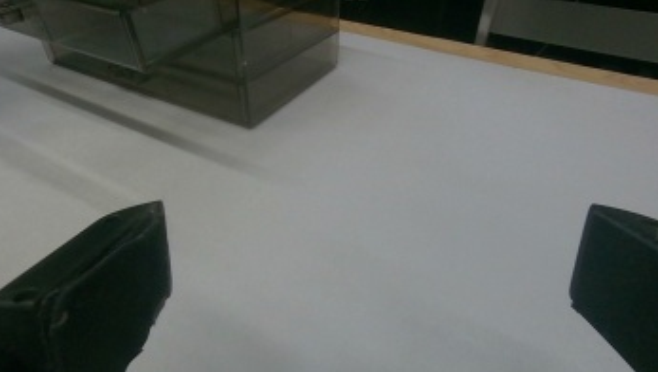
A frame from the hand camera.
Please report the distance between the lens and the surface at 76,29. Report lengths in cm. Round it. 22 centimetres
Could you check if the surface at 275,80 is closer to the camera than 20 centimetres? nope
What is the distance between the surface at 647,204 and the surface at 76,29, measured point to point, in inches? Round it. 13 inches
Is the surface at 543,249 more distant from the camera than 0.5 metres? nope
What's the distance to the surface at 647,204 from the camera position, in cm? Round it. 24 centimetres
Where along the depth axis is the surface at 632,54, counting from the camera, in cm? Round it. 134 centimetres
